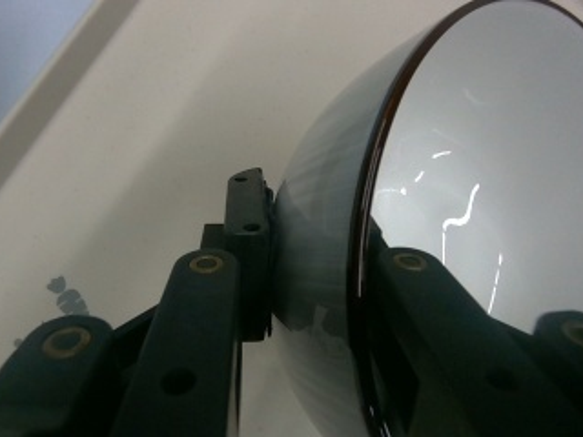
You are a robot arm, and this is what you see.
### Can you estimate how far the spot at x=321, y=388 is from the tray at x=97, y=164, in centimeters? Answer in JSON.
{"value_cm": 11.2}

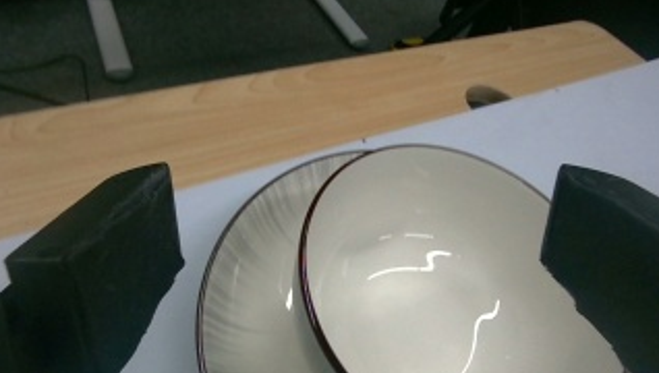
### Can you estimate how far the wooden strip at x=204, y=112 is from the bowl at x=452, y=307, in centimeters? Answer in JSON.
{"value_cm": 20.0}

